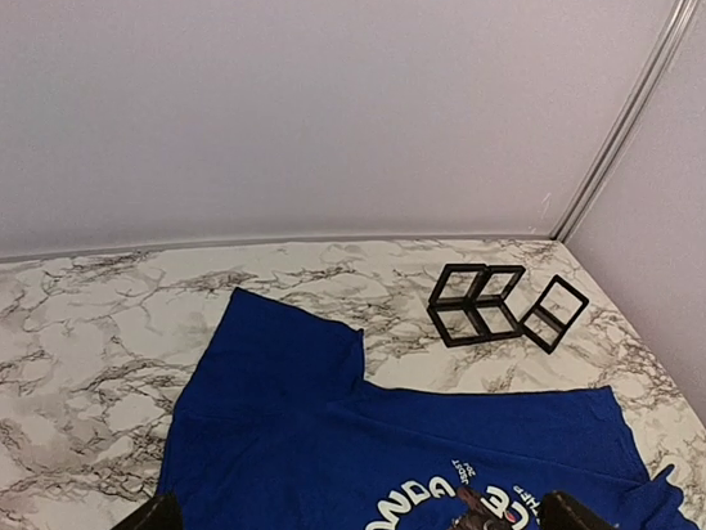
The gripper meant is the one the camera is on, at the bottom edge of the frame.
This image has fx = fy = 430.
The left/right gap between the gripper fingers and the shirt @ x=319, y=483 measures 36 millimeters left.
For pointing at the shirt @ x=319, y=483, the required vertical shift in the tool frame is down.
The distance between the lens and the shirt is 379 millimeters.
